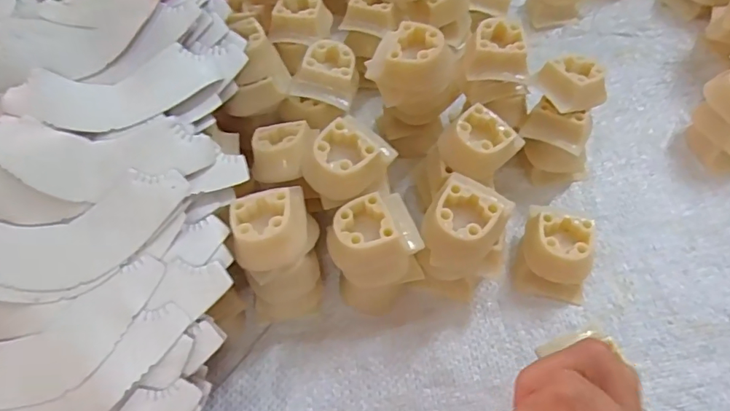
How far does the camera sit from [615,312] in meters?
0.283

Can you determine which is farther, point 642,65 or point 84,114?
point 642,65

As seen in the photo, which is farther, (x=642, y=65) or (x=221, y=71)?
(x=642, y=65)

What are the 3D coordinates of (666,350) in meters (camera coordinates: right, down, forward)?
(0.163, 0.079, 0.270)

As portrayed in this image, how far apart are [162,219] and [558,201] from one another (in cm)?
23.9

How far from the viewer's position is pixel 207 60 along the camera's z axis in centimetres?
27.5

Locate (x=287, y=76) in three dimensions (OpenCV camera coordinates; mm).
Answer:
(-48, -80, 309)

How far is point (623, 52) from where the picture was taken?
0.392 metres

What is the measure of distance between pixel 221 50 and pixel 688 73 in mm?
339

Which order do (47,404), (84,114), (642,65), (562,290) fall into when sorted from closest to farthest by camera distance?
(47,404)
(84,114)
(562,290)
(642,65)

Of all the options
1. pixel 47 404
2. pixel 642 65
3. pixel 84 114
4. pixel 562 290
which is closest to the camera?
pixel 47 404

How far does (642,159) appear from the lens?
33.7cm

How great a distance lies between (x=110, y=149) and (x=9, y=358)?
108 millimetres

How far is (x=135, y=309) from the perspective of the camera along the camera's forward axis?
234 mm

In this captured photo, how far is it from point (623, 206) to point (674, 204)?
31 millimetres

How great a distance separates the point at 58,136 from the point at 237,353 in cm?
14.7

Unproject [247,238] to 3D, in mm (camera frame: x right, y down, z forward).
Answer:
(-56, 16, 237)

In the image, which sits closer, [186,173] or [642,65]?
[186,173]

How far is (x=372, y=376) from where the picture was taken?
27.3 centimetres

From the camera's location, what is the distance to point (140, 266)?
23.9 cm

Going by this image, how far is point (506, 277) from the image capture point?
0.299 metres

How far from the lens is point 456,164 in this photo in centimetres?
29.1

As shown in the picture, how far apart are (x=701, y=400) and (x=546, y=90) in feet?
0.616
